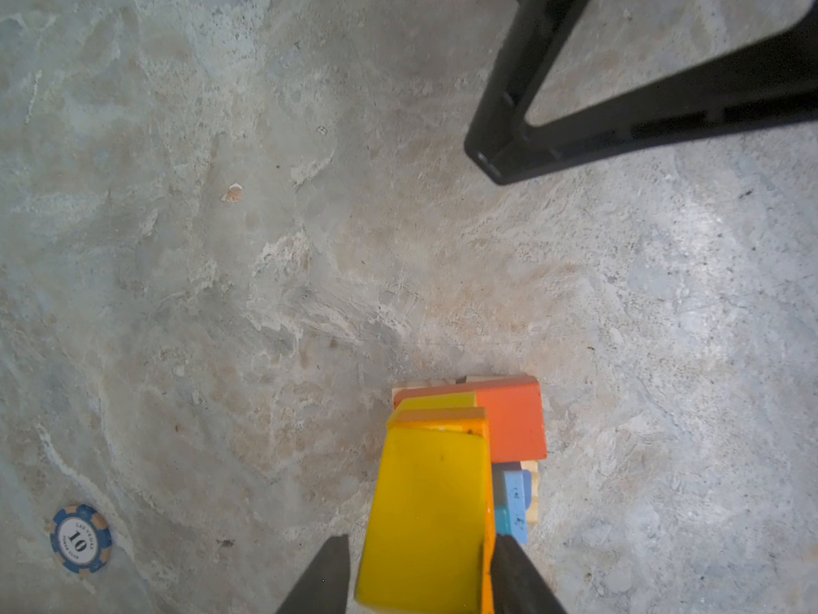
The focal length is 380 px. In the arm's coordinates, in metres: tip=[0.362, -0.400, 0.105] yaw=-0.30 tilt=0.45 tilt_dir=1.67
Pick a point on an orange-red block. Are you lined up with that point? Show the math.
Orange-red block: at (513, 429)
Spot straight below the gripper: (418, 557)
Gap right in the picture: about 0.027 m
Gap up in the picture: about 0.013 m
Picture right, in the arm's axes = (cos(yaw), sin(yaw)) = (cos(-0.30), sin(-0.30)) = (0.955, -0.296)
Picture up, in the arm's axes = (-sin(yaw), cos(yaw)) = (0.296, 0.955)
Move = gap right * picture right + gap up * picture up = 0.027 * (0.955, -0.296) + 0.013 * (0.296, 0.955) = (0.030, 0.004) m
Target = tip + move = (0.362, -0.400) + (0.030, 0.004) = (0.392, -0.396) m
Length of the move = sqrt(0.030^2 + 0.004^2) = 0.030 m
Lined up (within 0.02 m)? 0.030 >= 0.02, so no
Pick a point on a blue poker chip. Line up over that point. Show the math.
Blue poker chip: at (81, 539)
Spot straight below the gripper: (418, 557)
Gap right in the picture: about -0.221 m
Gap up in the picture: about -0.067 m (as if seen from straight overhead; perspective puts the point's pixel above the landing spot)
Picture right, in the arm's axes = (cos(yaw), sin(yaw)) = (cos(-0.30), sin(-0.30)) = (0.955, -0.296)
Picture up, in the arm's axes = (-sin(yaw), cos(yaw)) = (0.296, 0.955)
Move = gap right * picture right + gap up * picture up = -0.221 * (0.955, -0.296) + (-0.067) * (0.296, 0.955) = (-0.231, 0.001) m
Target = tip + move = (0.362, -0.400) + (-0.231, 0.001) = (0.131, -0.399) m
Length of the move = sqrt((-0.231)^2 + 0.001^2) = 0.231 m
Lined up before the move (within 0.02 m)? 0.231 >= 0.02, so no
